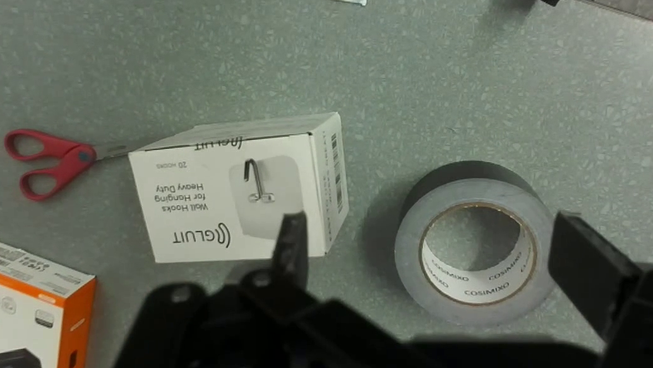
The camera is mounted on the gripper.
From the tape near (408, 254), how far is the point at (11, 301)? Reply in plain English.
Taking depth into account, the tape near (408, 254) and the point at (11, 301) are 15.5 inches apart.
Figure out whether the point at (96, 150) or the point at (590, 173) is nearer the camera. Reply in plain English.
Of the point at (590, 173) and the point at (96, 150), the one in front from the camera's view is the point at (590, 173).
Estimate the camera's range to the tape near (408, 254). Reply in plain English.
Relative to the camera, the tape near (408, 254) sits at a depth of 13.6 inches.
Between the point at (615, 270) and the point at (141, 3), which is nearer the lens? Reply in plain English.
For the point at (141, 3) versus the point at (615, 270), closer to the camera is the point at (615, 270).
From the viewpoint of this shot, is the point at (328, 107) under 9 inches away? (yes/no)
No
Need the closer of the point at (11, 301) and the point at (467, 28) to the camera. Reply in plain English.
From the camera's viewpoint, the closer of the point at (11, 301) and the point at (467, 28) is the point at (467, 28).
